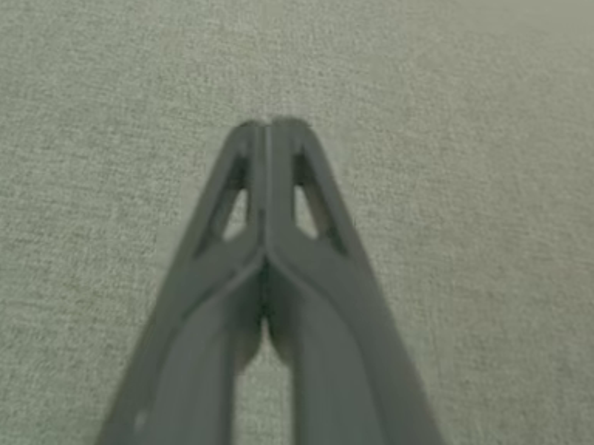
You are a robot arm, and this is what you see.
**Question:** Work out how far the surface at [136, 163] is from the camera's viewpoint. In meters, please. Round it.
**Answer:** 0.25m.

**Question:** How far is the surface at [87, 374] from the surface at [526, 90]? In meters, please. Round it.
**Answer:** 0.25m.

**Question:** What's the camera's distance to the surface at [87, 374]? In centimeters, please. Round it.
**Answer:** 20cm.

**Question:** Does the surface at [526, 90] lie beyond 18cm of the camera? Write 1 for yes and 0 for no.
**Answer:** 1

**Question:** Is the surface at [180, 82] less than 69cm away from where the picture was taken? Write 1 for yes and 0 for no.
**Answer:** 1

